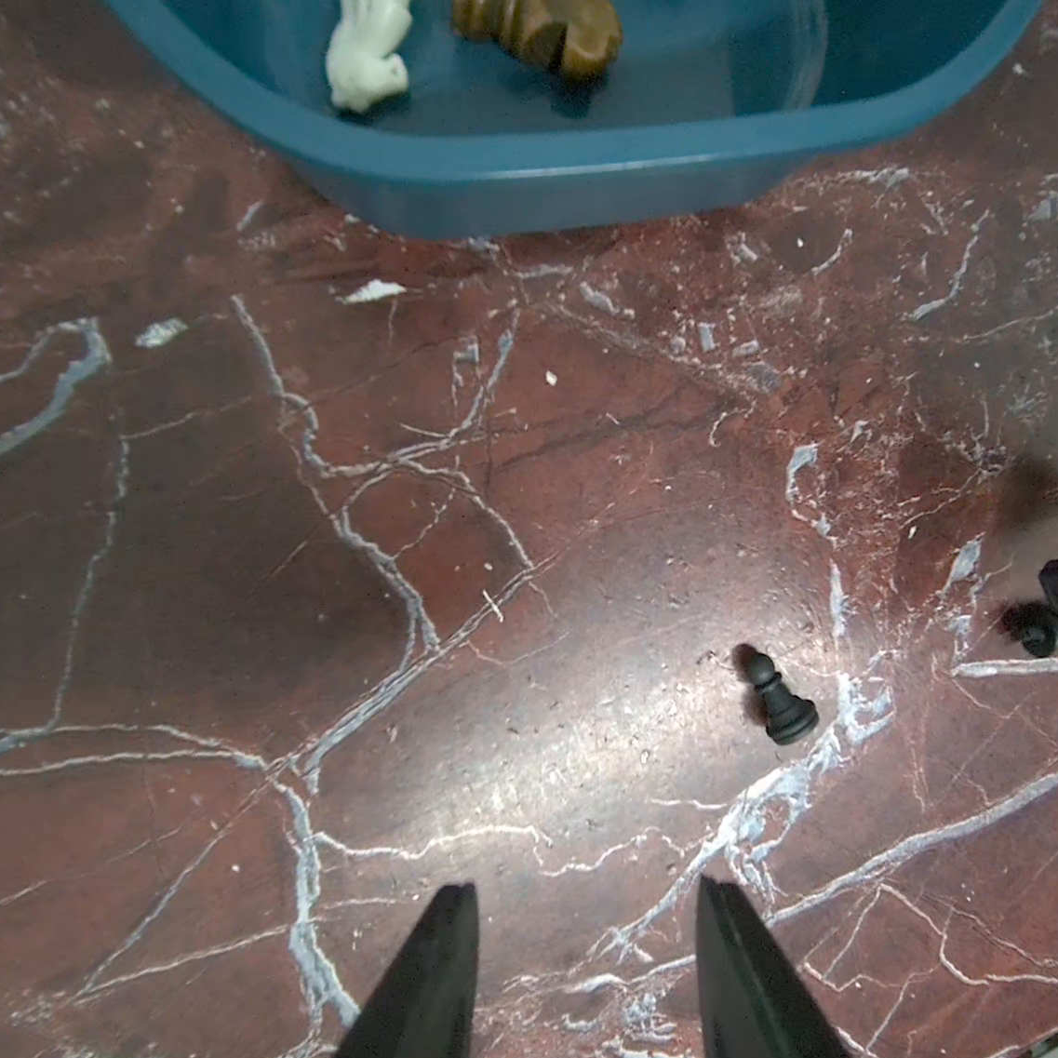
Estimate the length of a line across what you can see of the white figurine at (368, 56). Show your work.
Actual size ≈ 1.6 cm
Endpoints: (326, 56), (399, 56)
Apparent size = 399 - 326 = 73 px
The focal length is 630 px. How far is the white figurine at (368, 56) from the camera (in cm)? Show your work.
Depth = focal length · actual size / apparent size = 630 · 1.6 / 73 = 13.8 cm
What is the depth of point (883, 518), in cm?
18.8
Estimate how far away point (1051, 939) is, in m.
0.219
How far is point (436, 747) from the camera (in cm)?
17.1
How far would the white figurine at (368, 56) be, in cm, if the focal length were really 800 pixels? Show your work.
Depth = focal length · actual size / apparent size = 800 · 1.6 / 73 = 17.5 cm
